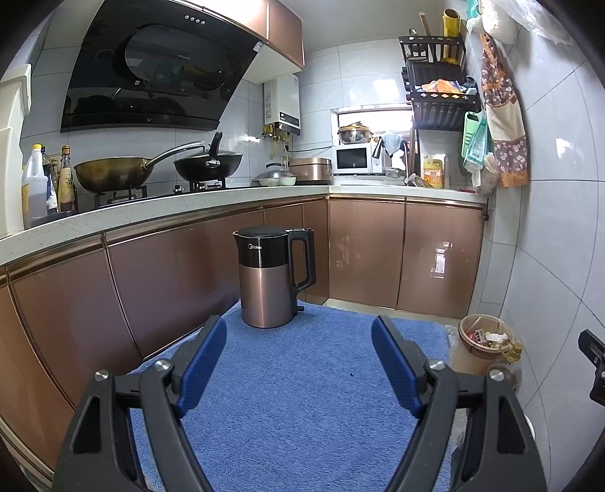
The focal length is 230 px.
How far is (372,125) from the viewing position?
162.0 centimetres

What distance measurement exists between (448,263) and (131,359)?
1.402 m

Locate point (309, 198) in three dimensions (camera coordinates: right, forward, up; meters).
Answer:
(0.056, 1.139, 0.283)

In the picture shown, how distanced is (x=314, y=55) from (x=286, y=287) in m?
2.186

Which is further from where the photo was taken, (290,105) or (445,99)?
(290,105)

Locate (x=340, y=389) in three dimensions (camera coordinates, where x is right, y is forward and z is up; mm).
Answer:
(75, 361, -241)

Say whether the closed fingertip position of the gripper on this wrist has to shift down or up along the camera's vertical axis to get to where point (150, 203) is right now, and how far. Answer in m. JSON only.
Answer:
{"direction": "up", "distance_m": 0.153}

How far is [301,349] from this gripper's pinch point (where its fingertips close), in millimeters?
390

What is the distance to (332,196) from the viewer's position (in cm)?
131.5

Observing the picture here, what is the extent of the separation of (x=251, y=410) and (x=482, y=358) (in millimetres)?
835

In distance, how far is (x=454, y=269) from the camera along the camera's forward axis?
1.057 metres

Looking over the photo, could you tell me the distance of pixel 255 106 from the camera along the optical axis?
57.10 inches

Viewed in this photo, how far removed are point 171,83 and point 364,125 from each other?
1.424 meters

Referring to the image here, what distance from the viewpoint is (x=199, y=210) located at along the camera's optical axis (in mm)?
587

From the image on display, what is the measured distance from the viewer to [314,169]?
62.46 inches

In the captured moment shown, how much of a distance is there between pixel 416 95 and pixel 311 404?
135.3 centimetres

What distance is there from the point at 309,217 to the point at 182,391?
43.92 inches

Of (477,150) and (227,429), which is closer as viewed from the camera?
(227,429)

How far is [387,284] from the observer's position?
1.283 metres

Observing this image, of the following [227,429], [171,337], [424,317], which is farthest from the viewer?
[424,317]

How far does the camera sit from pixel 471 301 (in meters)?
1.018

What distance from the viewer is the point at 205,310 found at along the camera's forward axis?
643 mm

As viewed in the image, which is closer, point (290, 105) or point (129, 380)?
point (129, 380)

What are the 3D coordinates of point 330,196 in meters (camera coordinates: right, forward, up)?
(0.185, 1.323, 0.340)

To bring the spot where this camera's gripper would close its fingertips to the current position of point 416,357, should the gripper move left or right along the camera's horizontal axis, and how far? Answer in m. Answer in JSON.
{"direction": "right", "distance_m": 0.050}

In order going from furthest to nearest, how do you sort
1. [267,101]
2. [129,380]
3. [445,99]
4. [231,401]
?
[267,101], [445,99], [231,401], [129,380]

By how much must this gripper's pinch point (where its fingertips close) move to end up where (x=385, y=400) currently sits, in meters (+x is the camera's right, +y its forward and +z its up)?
(0.149, 0.189, -0.214)
